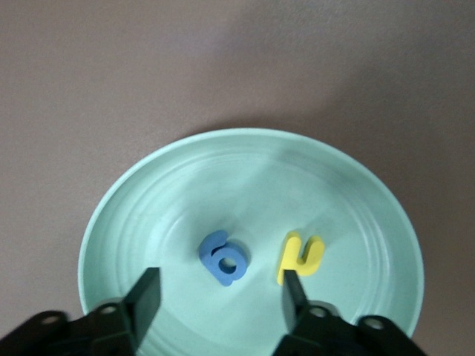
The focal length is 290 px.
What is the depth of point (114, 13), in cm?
15.6
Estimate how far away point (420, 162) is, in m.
0.170
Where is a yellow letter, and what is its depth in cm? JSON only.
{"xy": [306, 266], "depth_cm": 17.4}
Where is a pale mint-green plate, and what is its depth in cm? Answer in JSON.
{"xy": [260, 185], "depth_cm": 17.1}
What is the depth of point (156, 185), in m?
0.168
